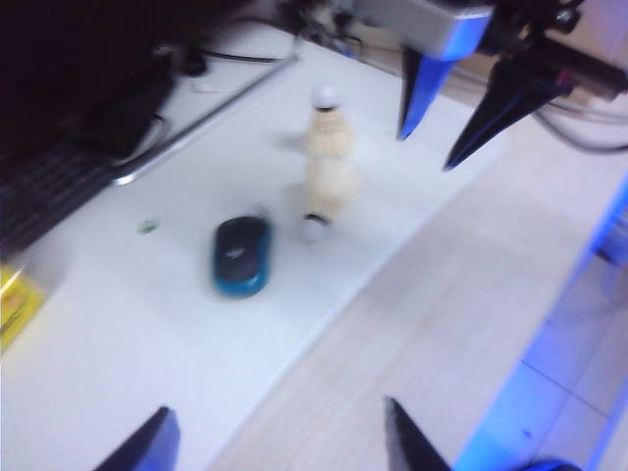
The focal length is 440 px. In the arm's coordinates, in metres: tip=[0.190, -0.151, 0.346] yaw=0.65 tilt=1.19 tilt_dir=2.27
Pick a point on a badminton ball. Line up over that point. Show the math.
Badminton ball: pixel (328, 136)
Where the gripper would land: below the image
Error right in the image ≈ -0.016 m
Error up in the image ≈ 0.383 m
Image right, in the arm's axes = (cos(yaw), sin(yaw)) = (cos(0.65), sin(0.65)) = (0.796, 0.605)
Image up, in the arm's axes = (-sin(yaw), cos(yaw)) = (-0.605, 0.796)
Move = error right × image right + error up × image up = -0.016 × (0.796, 0.605) + 0.383 × (-0.605, 0.796) = (-0.244, 0.295) m
New position = tip + move = (0.190, -0.151) + (-0.244, 0.295) = (-0.054, 0.144) m
Length of the move = √((-0.244)² + 0.295²) = 0.383 m
Lined up before the move (within 0.02 m)? 0.383 ≥ 0.02, so no
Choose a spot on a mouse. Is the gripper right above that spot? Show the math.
Mouse: pixel (240, 262)
Where the gripper would land: below the image
Error right in the image ≈ -0.097 m
Error up in the image ≈ 0.212 m
Image right, in the arm's axes = (cos(yaw), sin(yaw)) = (cos(0.65), sin(0.65)) = (0.796, 0.605)
Image up, in the arm's axes = (-sin(yaw), cos(yaw)) = (-0.605, 0.796)
Move = error right × image right + error up × image up = -0.097 × (0.796, 0.605) + 0.212 × (-0.605, 0.796) = (-0.205, 0.110) m
New position = tip + move = (0.190, -0.151) + (-0.205, 0.110) = (-0.015, -0.041) m
Length of the move = √((-0.205)² + 0.110²) = 0.233 m
Lined up (within 0.02 m)? 0.233 ≥ 0.02, so no
